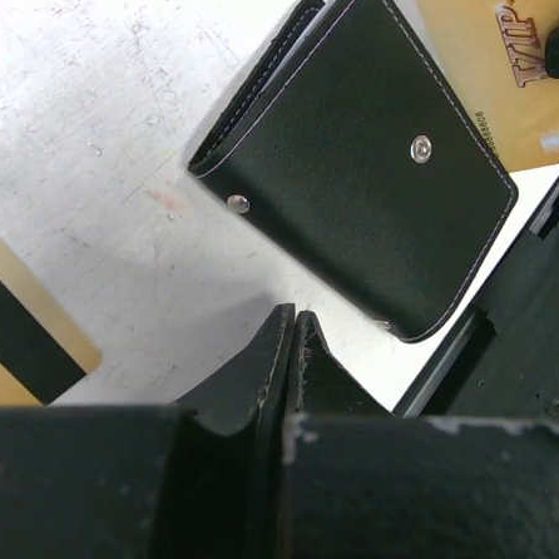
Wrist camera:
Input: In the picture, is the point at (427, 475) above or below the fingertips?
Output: In the picture, the point at (427, 475) is below the fingertips.
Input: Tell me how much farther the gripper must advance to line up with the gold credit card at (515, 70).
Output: Close to 6.8 cm.
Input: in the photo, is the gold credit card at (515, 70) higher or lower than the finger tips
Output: In the photo, the gold credit card at (515, 70) appears higher than the finger tips.
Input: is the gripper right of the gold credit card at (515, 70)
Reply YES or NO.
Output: NO.
